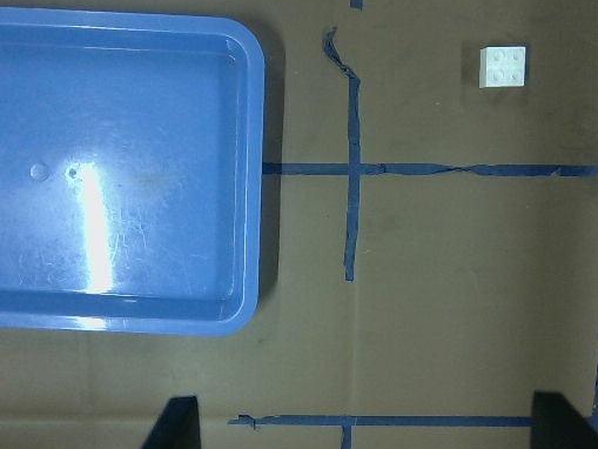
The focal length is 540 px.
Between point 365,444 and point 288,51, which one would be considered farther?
point 365,444

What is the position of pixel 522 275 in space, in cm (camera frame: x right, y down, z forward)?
(20.3, 4.7, 48.6)

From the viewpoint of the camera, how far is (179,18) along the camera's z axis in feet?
1.407

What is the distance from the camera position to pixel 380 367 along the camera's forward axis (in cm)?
50.9

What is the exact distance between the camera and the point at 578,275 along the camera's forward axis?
0.484 meters

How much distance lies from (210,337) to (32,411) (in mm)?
188

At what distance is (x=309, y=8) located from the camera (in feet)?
1.473

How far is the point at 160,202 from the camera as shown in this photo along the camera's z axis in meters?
0.486

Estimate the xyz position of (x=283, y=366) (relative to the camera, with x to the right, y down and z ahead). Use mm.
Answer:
(-14, 132, 513)

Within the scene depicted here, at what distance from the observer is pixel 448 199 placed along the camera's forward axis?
476 mm

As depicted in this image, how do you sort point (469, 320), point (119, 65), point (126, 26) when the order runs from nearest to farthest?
point (126, 26)
point (119, 65)
point (469, 320)

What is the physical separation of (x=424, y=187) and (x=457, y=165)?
35 mm

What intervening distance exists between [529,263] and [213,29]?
33.9 centimetres

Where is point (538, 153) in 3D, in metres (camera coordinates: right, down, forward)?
(0.210, -0.062, 0.464)

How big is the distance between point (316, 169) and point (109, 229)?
0.191 meters

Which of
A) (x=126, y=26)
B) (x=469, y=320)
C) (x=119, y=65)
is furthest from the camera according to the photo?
(x=469, y=320)

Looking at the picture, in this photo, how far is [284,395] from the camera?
0.518 meters

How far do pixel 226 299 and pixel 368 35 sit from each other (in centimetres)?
26.2

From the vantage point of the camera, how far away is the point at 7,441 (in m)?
0.540

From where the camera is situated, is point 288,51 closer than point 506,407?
Yes

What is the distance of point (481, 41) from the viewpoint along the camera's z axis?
0.448m

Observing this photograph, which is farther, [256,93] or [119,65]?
[119,65]

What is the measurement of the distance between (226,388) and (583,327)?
0.337 metres
